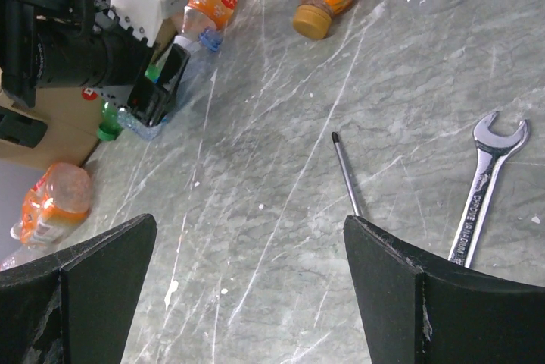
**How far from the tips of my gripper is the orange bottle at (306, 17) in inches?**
11.1 in

